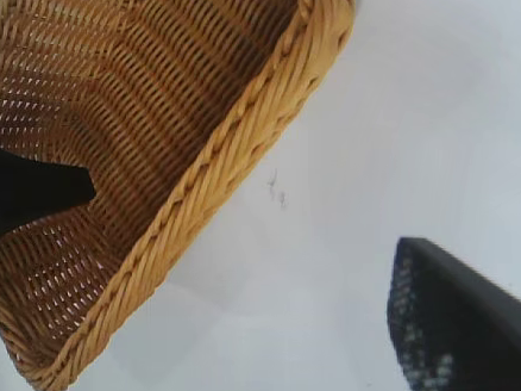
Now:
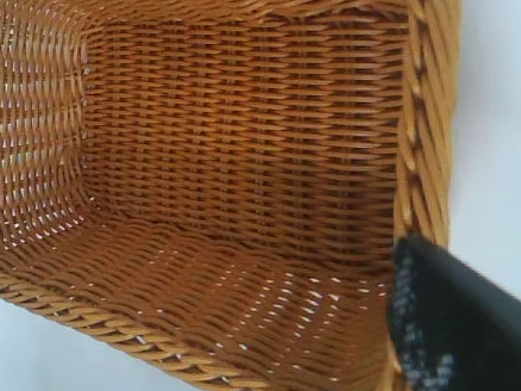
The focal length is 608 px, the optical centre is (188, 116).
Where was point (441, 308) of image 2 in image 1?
on the gripper
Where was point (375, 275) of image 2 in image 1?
hidden
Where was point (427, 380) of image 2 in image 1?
on the gripper
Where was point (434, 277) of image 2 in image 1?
on the gripper
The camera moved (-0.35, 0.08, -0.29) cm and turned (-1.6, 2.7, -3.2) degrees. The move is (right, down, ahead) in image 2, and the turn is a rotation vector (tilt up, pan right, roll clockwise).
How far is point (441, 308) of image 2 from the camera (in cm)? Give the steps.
Same point in image 1: it moves with the camera, so can't triangulate
Estimated depth ~ 10.2 cm
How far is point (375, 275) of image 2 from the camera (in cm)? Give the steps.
Same point in image 1: hidden, so can't triangulate
Estimated depth ~ 27.8 cm
